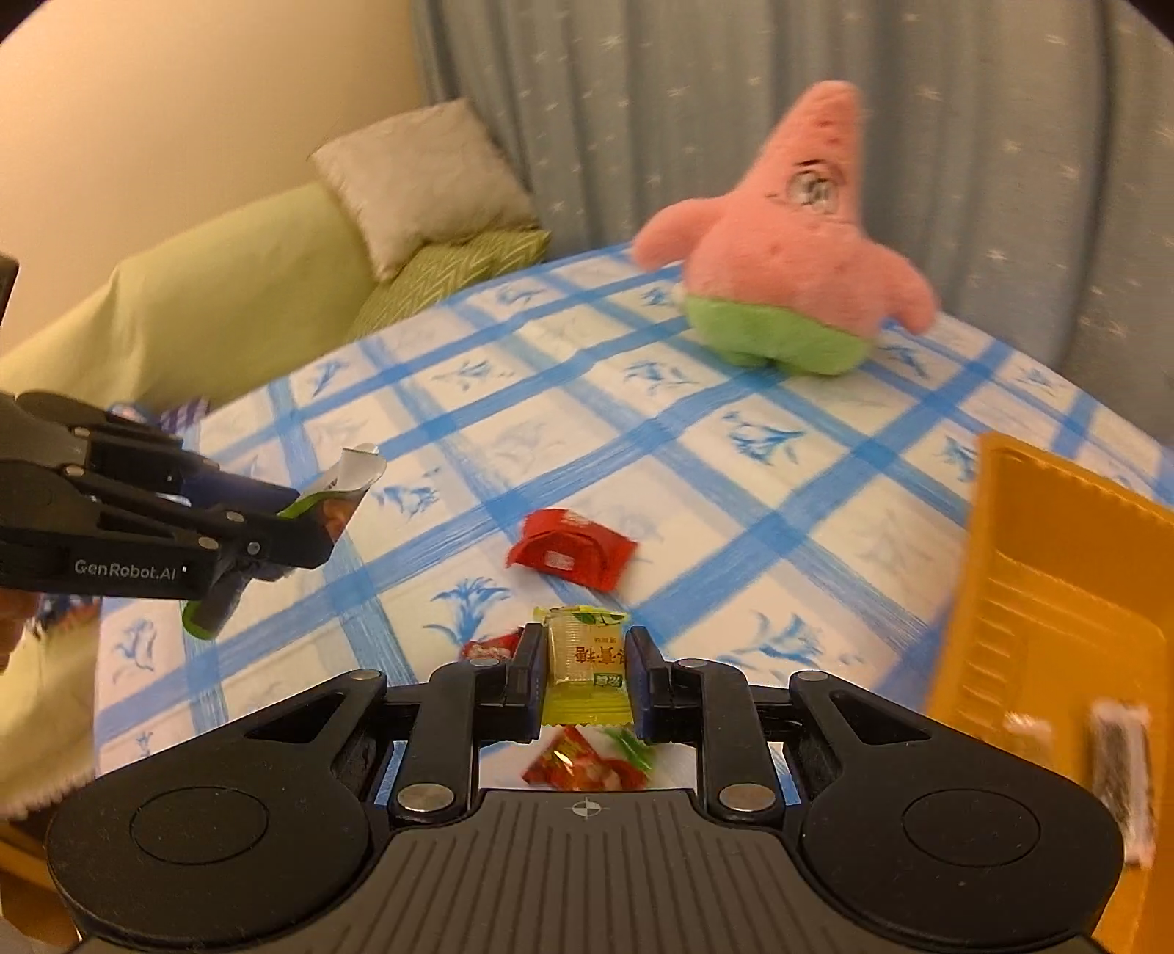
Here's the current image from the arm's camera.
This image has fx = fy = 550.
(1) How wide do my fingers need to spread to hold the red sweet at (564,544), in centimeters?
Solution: 3.5 cm, roughly.
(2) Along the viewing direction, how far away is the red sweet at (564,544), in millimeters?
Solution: The red sweet at (564,544) sits about 290 mm away.
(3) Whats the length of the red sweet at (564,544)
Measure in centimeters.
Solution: Maybe 5.8 cm.
